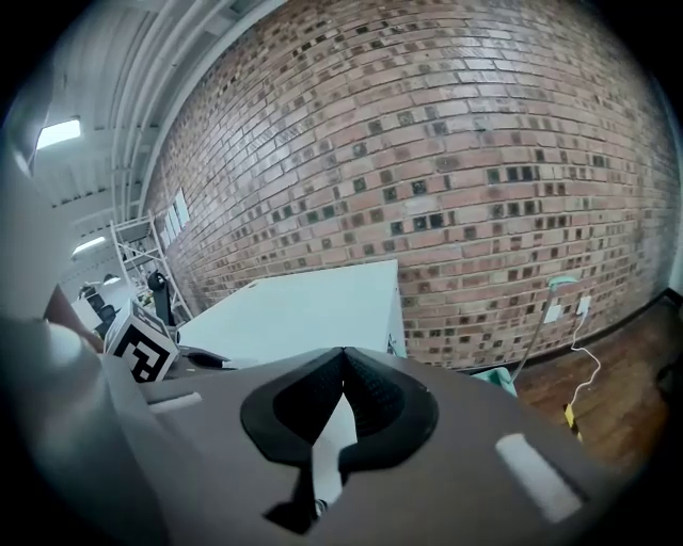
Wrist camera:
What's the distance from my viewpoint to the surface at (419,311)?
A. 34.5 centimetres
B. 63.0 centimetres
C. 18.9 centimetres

B. 63.0 centimetres

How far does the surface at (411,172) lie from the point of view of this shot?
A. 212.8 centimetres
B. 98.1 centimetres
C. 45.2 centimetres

C. 45.2 centimetres

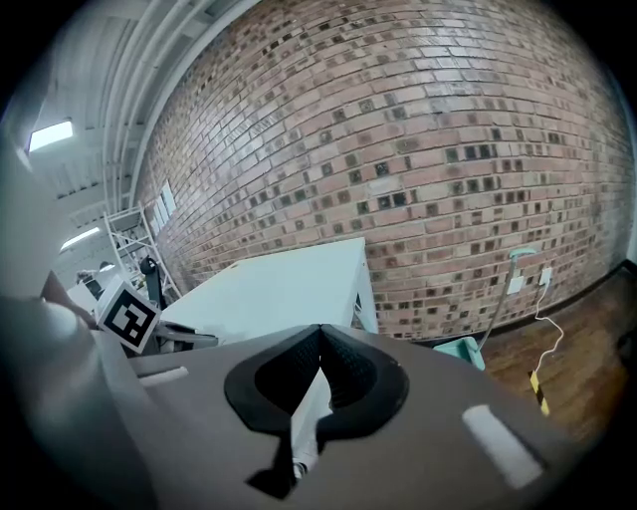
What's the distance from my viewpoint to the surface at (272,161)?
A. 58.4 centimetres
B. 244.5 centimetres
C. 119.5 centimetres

A. 58.4 centimetres

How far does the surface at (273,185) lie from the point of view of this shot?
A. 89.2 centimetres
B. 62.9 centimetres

B. 62.9 centimetres

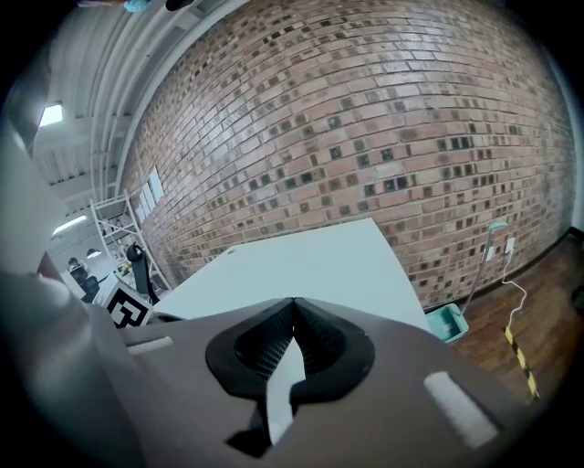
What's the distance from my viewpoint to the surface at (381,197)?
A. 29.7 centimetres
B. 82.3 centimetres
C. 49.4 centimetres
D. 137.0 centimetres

C. 49.4 centimetres

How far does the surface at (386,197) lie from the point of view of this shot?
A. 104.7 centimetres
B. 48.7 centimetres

B. 48.7 centimetres

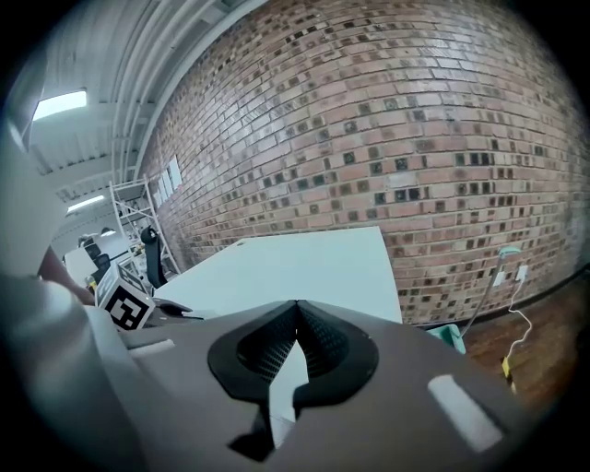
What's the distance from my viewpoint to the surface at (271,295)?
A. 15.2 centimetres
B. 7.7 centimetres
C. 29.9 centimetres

C. 29.9 centimetres

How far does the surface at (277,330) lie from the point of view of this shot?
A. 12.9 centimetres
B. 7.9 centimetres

B. 7.9 centimetres

